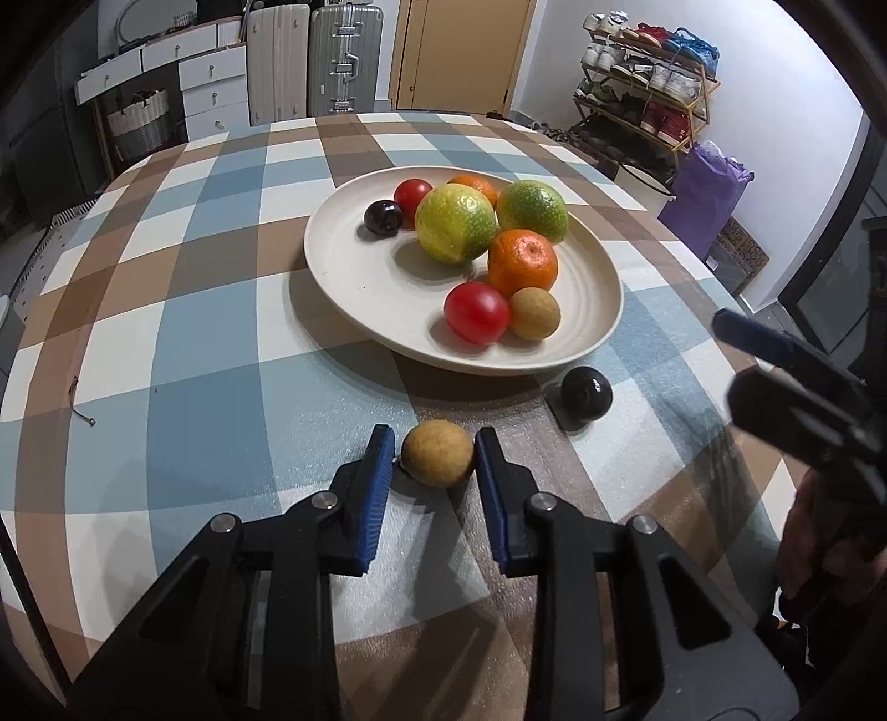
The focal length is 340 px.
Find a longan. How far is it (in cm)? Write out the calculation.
Pixel: (438, 452)
Endpoints: (405, 437), (470, 469)
Apparent size = √((470 − 405)² + (469 − 437)²) = 72 px
Actual size ≈ 2.4 cm
Distance from the camera = focal length × actual size / apparent size = 340 × 2.4 / 72 = 11.3 cm
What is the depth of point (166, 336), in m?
0.161
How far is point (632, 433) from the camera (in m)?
0.166
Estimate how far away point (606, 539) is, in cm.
6.4
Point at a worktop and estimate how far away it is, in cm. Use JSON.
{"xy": [167, 344], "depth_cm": 15.8}
